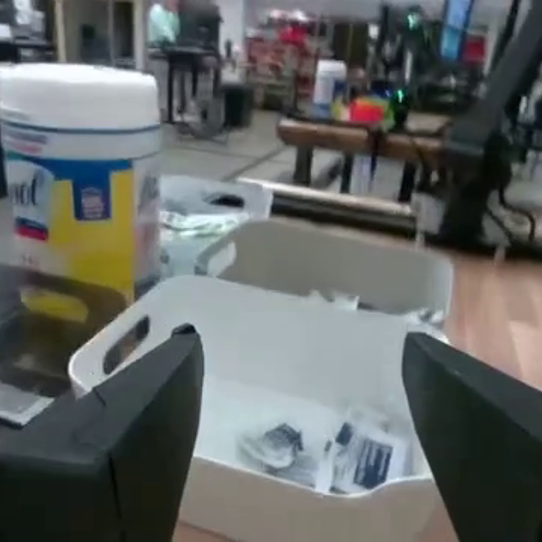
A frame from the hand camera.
Prompt: Quick one: depth of the white plastic bin at column 301, row 355, in cm? Format: JSON
Response: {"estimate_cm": 34.9}

